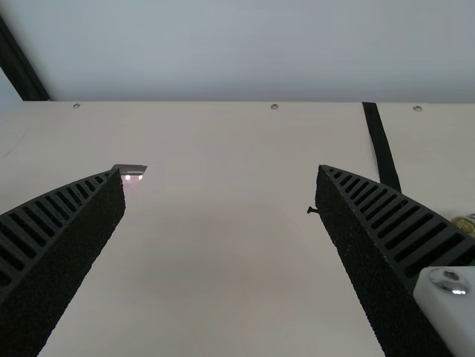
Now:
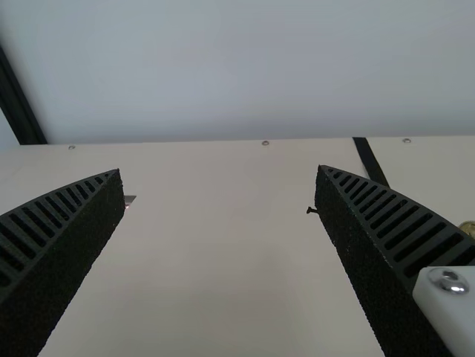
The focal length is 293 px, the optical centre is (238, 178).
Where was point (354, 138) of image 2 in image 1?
[363, 103]
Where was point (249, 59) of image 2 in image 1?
[258, 13]
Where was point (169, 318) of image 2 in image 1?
[186, 292]
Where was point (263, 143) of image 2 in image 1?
[271, 107]
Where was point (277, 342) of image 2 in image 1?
[279, 317]
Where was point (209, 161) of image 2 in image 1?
[216, 126]
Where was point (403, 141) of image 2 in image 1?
[413, 109]
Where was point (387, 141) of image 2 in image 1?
[397, 108]
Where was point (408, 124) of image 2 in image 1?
[422, 88]
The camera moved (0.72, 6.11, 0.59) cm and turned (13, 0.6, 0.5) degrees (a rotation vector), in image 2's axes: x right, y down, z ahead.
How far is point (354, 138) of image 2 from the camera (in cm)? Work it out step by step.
Match in image 1: (363, 103)
Lens distortion: small
With the camera's turn undone = (363, 103) rotated by (-13, -0.6, -0.5) degrees = (355, 170)
Shift in y = 170 - 138 = 32 px
Pixels from centre = 170 - 178 = -8 px
Depth = (focal length · move down - pixels from centre · move ahead) / shift = (293 · 6.11 - (-8) · 0.59) / 32 = (1790.23 - (-4.72)) / 32 = 1794.95 / 32 = 56.1 cm
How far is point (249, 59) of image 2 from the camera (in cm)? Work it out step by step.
Match in image 1: (258, 13)
Lens distortion: small
With the camera's turn undone = (258, 13) rotated by (-13, -0.6, -0.5) degrees = (252, 92)
Shift in y = 92 - 59 = 33 px
Pixels from centre = 92 - 178 = -86 px
Depth = (focal length · move down - pixels from centre · move ahead) / shift = (293 · 6.11 - (-86) · 0.59) / 33 = (1790.23 - (-50.74)) / 33 = 1840.97 / 33 = 55.8 cm
